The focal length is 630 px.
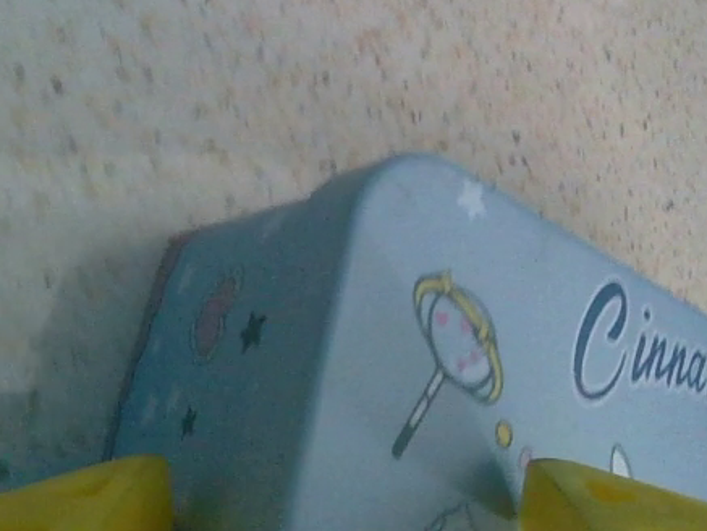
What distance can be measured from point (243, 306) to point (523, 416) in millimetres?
48

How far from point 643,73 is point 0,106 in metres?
0.261

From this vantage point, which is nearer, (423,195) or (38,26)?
(423,195)

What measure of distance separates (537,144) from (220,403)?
172 millimetres

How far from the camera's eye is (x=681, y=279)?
289 millimetres

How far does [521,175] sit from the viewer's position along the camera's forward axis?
0.732ft

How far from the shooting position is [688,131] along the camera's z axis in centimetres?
30.5

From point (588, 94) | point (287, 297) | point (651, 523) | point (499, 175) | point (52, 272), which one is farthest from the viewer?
point (588, 94)

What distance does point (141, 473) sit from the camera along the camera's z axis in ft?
0.271

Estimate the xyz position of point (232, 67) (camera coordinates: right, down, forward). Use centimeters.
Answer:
(-3.0, -5.0, 15.6)

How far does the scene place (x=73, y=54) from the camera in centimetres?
13.2

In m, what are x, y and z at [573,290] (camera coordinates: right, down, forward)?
(0.038, 0.004, 0.111)

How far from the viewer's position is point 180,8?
14.8 centimetres

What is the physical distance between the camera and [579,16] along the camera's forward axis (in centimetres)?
25.4

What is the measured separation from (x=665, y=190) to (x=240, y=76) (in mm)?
213

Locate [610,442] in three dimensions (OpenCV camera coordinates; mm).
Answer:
(46, 32, 114)

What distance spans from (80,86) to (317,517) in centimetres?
10.5

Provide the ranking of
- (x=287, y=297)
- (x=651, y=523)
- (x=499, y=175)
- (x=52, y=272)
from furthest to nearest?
(x=499, y=175)
(x=52, y=272)
(x=287, y=297)
(x=651, y=523)

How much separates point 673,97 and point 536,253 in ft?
0.787

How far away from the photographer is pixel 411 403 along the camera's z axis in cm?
8.7

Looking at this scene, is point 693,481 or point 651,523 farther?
point 693,481

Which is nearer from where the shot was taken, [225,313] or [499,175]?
[225,313]

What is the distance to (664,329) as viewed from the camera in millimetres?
127
